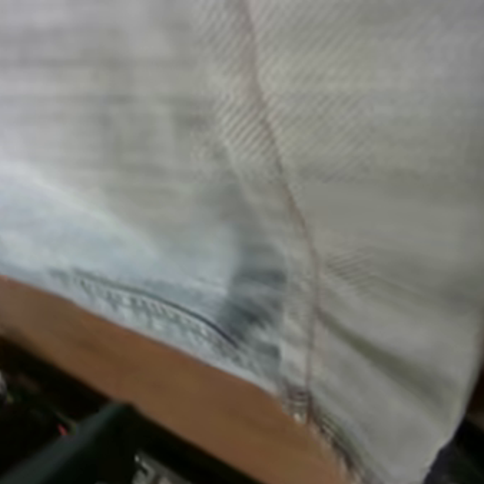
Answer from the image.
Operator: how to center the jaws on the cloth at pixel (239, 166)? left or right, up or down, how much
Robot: Translate 0.007 m to the left and 0.051 m up.
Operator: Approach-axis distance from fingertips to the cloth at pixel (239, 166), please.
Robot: Close to 0.009 m.
